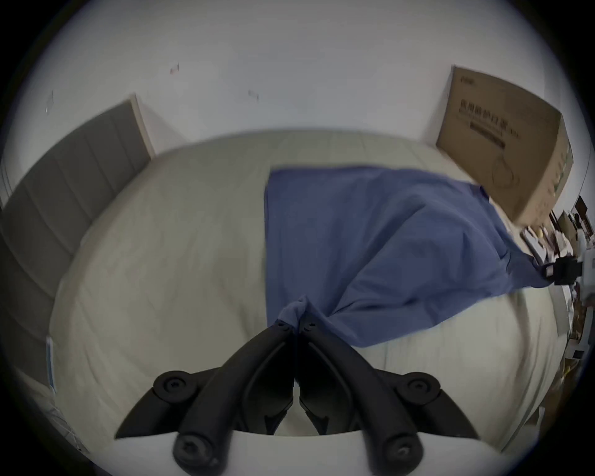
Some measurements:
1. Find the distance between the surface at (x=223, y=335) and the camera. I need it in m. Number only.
0.158
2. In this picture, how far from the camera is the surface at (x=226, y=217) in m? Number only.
0.275
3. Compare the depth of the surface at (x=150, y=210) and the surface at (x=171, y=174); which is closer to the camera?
surface at (x=150, y=210)
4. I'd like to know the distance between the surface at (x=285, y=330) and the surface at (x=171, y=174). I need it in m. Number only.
0.548
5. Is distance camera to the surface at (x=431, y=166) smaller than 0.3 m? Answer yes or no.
No
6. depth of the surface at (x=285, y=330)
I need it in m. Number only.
0.085
